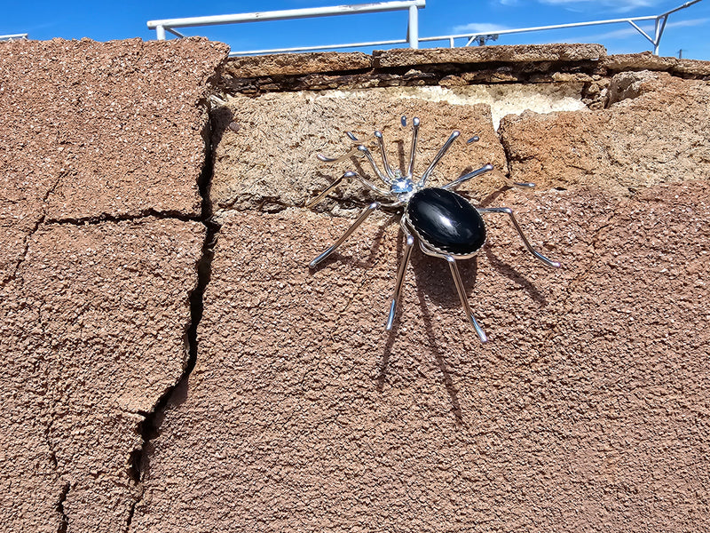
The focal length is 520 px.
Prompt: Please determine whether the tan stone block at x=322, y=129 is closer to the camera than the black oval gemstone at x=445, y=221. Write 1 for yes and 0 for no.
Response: 0

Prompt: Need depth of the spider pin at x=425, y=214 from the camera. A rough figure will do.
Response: 17 centimeters

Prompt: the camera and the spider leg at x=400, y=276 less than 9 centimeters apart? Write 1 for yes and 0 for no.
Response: 0

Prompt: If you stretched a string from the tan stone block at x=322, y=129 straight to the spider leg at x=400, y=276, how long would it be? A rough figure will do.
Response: 7 centimeters

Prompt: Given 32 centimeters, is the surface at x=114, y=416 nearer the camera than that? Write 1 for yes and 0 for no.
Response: 1

